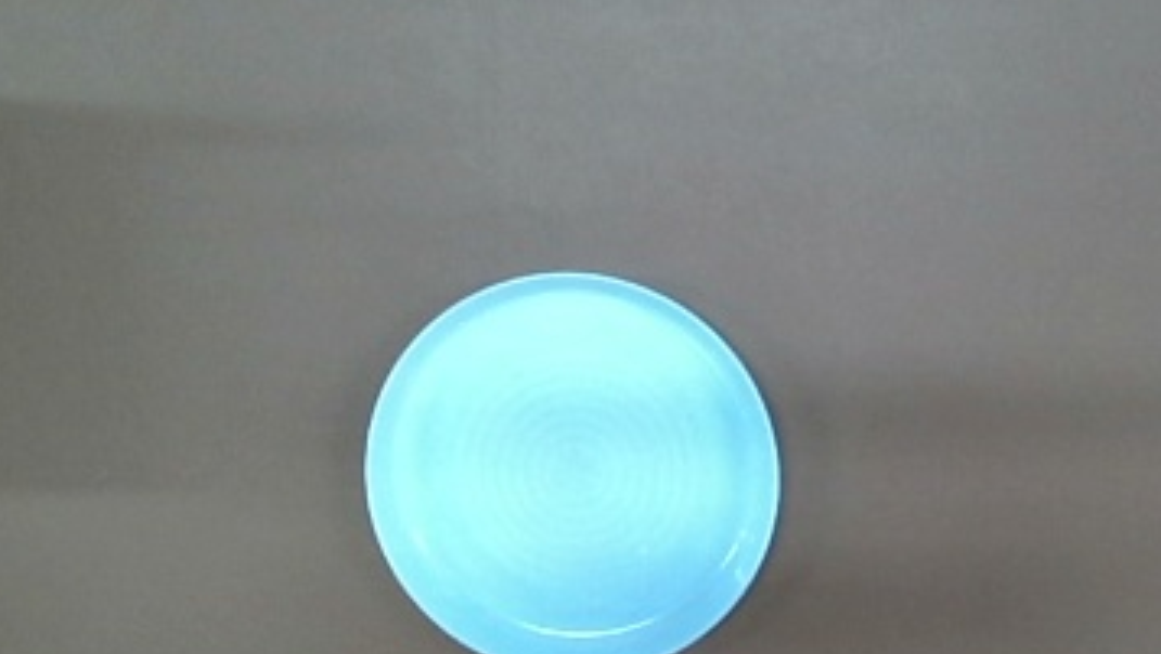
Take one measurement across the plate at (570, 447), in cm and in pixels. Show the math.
True span ≈ 18.7 cm
Edges: (365, 475), (778, 475)
Span in pixels = 778 − 365 = 413 px
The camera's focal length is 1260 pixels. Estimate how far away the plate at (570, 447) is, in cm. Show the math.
Depth = focal length × true span ÷ span in pixels = 1260 × 18.7 ÷ 413 = 57.1 cm
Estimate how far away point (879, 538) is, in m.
0.579
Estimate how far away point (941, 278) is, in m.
0.553
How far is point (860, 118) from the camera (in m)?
0.541
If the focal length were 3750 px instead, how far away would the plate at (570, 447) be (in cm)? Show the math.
Depth = focal length × true span ÷ span in pixels = 3750 × 18.7 ÷ 413 = 169.8 cm
